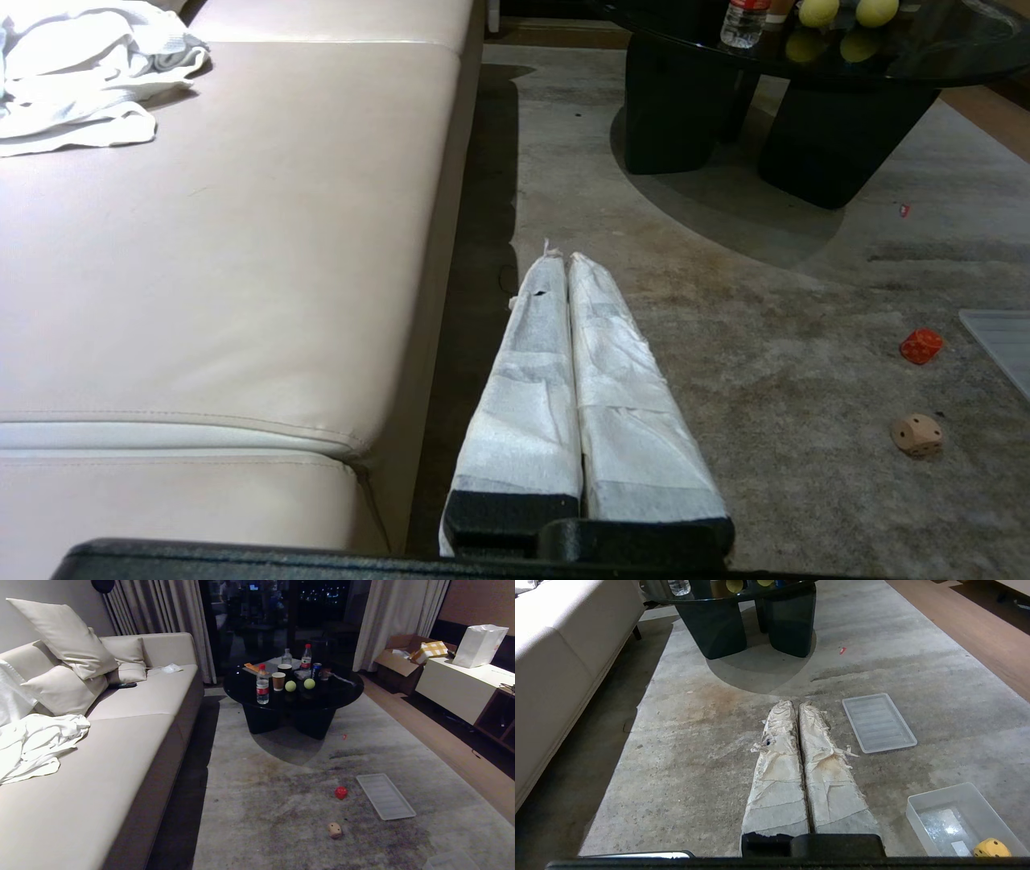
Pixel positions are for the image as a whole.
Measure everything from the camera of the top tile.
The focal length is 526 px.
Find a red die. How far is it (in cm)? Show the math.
Position in the image: (921, 345)
Endpoints: (907, 360), (935, 332)
Span in the image = √((935 − 907)² + (360 − 332)²) = 40 px
True span ≈ 6.9 cm
Distance = focal length × true span / span in the image = 526 × 6.9 / 40 = 90.7 cm
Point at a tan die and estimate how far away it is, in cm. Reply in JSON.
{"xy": [917, 436], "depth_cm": 81.8}
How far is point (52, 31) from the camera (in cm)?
68.6
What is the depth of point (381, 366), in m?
0.42
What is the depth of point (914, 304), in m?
1.09
